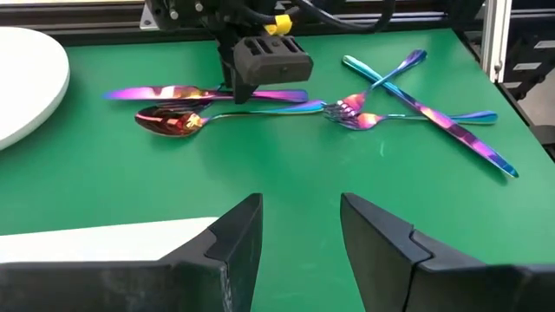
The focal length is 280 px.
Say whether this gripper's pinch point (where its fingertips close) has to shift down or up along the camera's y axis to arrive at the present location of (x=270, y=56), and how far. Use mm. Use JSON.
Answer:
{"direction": "up", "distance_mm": 92}

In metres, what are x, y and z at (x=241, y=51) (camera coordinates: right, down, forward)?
(-0.028, -0.079, 0.207)

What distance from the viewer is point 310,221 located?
0.253 metres

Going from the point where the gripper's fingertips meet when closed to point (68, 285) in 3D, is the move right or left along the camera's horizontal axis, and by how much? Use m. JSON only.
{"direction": "left", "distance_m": 0.037}

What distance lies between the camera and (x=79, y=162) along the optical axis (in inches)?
10.81

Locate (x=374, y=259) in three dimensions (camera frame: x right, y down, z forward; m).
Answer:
(0.027, 0.029, 0.080)

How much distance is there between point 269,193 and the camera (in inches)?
10.46

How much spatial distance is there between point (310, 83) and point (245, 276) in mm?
304

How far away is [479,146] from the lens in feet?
0.961

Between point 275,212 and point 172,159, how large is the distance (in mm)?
118

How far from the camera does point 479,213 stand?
0.262m

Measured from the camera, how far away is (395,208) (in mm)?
262

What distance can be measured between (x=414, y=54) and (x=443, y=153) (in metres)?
0.160

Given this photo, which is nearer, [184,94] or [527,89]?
[184,94]

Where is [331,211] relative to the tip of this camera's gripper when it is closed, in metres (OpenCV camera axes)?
(0.038, 0.029, 0.149)

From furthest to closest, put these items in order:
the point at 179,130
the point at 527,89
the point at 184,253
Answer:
the point at 527,89 > the point at 179,130 > the point at 184,253

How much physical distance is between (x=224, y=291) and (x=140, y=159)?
26.2cm

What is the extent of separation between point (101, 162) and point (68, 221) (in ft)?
0.200

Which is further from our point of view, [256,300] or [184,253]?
[256,300]

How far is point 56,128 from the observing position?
295mm

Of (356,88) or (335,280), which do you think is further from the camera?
(356,88)

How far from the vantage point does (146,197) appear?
25.9 cm

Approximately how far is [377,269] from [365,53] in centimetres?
36.3

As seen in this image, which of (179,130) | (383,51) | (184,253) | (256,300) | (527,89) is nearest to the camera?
(184,253)

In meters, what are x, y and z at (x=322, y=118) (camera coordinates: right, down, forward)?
(0.048, -0.046, 0.318)

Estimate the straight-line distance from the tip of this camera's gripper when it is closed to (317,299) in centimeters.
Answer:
14.3

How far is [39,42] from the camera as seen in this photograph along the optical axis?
1.074 feet
